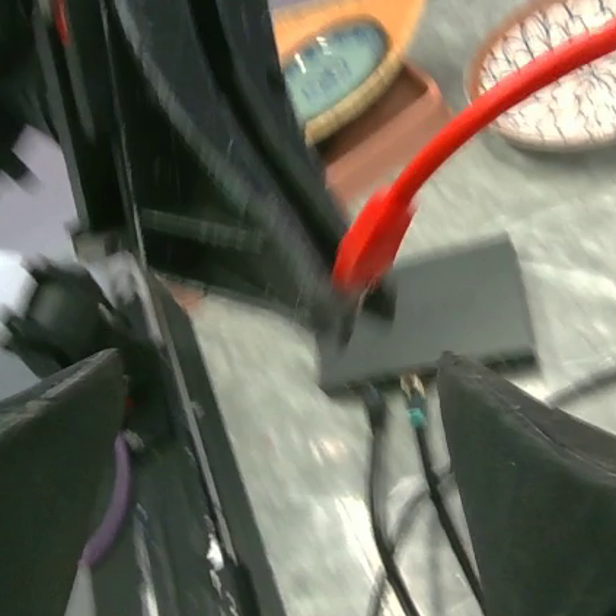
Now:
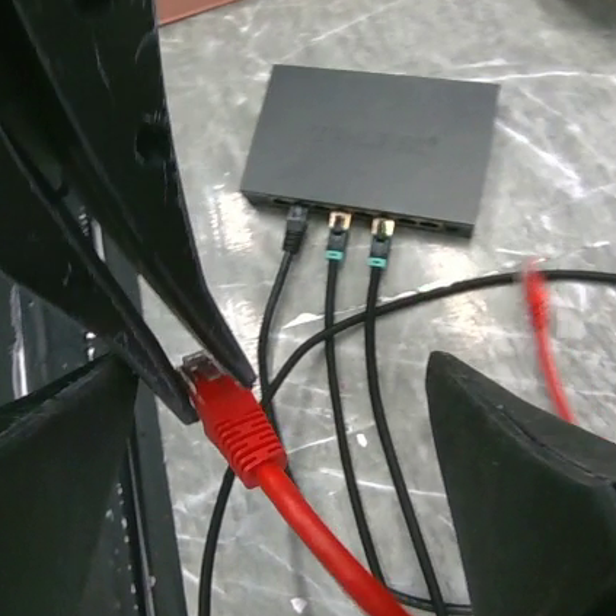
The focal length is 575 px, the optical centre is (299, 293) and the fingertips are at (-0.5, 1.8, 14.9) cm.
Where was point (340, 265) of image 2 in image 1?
[424, 424]
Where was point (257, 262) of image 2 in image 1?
[348, 445]
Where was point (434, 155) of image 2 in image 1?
[473, 302]
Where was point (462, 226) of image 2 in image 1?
[521, 352]
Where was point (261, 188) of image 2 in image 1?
[333, 376]
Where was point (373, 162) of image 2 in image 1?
[422, 324]
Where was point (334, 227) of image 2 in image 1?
[406, 389]
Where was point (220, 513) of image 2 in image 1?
out of view
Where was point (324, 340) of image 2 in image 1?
[429, 498]
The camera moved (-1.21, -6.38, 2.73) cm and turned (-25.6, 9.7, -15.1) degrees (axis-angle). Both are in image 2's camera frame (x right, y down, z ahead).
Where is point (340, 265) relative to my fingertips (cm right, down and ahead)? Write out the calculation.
In image 1: (424, 424)
Lens distortion: small
With the camera's turn undone = (424, 424) rotated by (25.6, -9.7, 15.1) degrees = (320, 180)
Disparity in y = 180 − 265 = -85 px
Pixels from centre = 180 − 293 = -113 px
Depth = (focal length × move down − pixels from centre × move ahead) / disparity = (575 × (-6.38) − (-113) × 2.73) / (-85) = (-3668.5 − (-308.49)) / (-85) = -3360.01 / (-85) = 39.5 cm
Right of the camera = (x − centre x) × depth / focal length = (340 − 299) × 39.5 / 575 = 2.8 cm
Down from the camera = (y − centre y) × depth / focal length = (265 − 293) × 39.5 / 575 = -1.9 cm
From the fingertips = (right, down, depth) − fingertips = (2.8, -1.9, 39.5) − (-0.5, 1.8, 14.9) = (3.3, -3.7, 24.6) cm
Would closing now pinch that exact spot? no
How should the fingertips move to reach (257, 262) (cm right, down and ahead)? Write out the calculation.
In image 1: (348, 445)
Lens distortion: small
With the camera's turn undone = (348, 445) rotated by (25.6, -9.7, 15.1) degrees = (243, 180)
Disparity in y = 180 − 262 = -82 px
Pixels from centre = 180 − 293 = -113 px
Depth = (focal length × move down − pixels from centre × move ahead) / disparity = (575 × (-6.38) − (-113) × 2.73) / (-82) = (-3668.5 − (-308.49)) / (-82) = -3360.01 / (-82) = 41.0 cm
Right of the camera = (x − centre x) × depth / focal length = (257 − 299) × 41.0 / 575 = -3.0 cm
Down from the camera = (y − centre y) × depth / focal length = (262 − 293) × 41.0 / 575 = -2.2 cm
From the fingertips = (right, down, depth) − fingertips = (-3.0, -2.2, 41.0) − (-0.5, 1.8, 14.9) = (-2.5, -4.0, 26.1) cm
Would closing now pinch that exact spot? no
